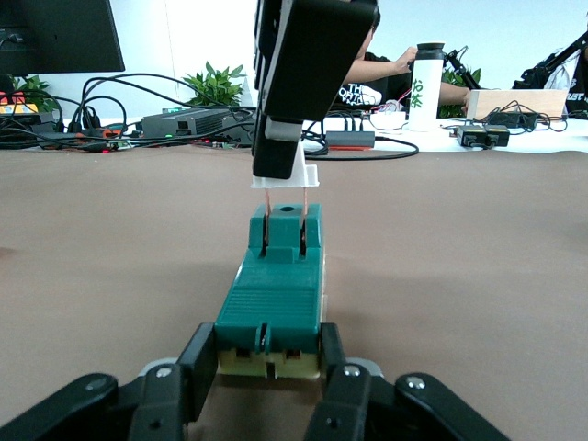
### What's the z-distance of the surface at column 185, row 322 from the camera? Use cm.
19.4

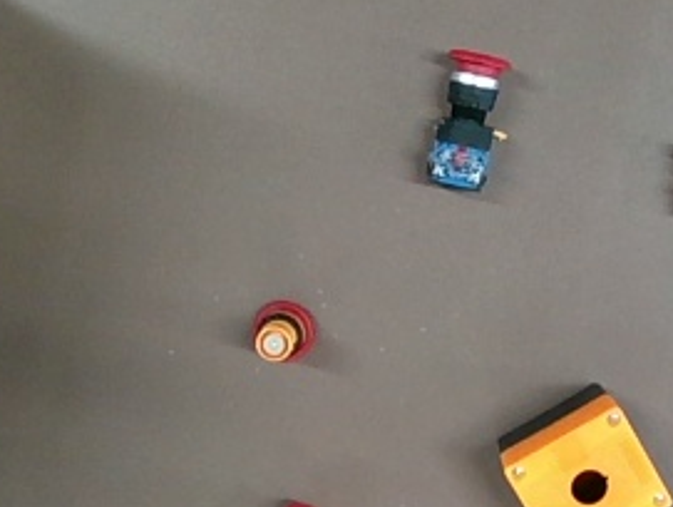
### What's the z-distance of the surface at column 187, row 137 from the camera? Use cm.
61.0

